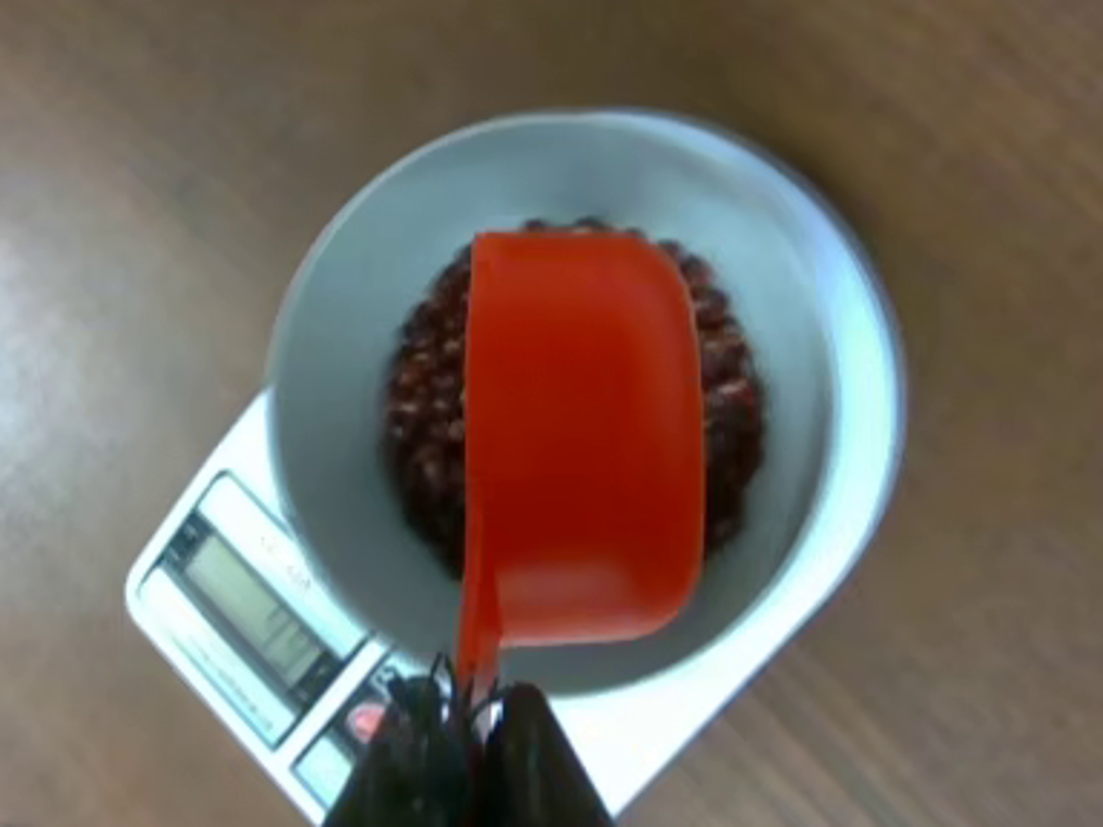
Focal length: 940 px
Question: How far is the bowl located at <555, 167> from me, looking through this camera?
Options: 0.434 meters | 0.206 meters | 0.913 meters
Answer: 0.206 meters

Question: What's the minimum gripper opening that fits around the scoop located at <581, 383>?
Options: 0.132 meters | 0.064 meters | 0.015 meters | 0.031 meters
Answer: 0.031 meters

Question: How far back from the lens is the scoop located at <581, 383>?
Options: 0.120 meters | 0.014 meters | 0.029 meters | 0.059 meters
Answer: 0.120 meters

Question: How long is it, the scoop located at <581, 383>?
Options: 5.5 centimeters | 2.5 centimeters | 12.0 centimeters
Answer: 5.5 centimeters

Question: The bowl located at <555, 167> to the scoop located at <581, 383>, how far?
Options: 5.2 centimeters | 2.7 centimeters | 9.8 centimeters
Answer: 9.8 centimeters

